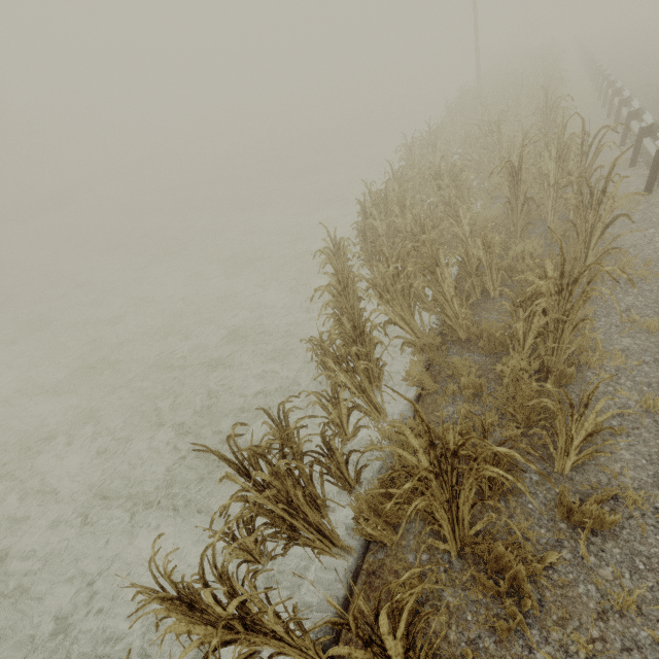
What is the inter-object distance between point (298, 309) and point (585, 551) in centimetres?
656

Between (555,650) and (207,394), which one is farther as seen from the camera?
(207,394)

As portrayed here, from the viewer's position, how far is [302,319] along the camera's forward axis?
769 cm

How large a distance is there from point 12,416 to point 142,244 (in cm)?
1246

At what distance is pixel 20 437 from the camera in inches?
275

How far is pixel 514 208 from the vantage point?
6.27 m

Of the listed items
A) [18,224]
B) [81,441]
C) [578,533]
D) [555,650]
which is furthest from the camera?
[18,224]

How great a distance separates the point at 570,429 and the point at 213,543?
122 inches

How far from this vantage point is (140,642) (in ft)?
11.5

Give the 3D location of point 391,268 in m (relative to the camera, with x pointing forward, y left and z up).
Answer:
(4.93, -0.93, 0.92)

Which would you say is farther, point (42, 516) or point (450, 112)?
point (450, 112)

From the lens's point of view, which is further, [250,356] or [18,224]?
[18,224]

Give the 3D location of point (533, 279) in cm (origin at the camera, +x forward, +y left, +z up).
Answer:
(367, -228, 56)

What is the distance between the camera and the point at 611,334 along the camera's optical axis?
4.47m

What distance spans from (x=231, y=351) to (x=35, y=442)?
4243 mm

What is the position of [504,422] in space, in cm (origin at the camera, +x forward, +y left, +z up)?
(372, -197, -105)

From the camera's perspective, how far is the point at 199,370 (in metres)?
7.19

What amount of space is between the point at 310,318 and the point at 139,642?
5684 millimetres

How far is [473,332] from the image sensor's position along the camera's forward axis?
515 centimetres

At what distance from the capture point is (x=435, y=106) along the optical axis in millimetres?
29609

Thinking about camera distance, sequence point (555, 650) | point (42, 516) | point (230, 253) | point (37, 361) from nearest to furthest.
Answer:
point (555, 650)
point (42, 516)
point (37, 361)
point (230, 253)

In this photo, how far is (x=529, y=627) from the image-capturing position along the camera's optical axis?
2.50 metres
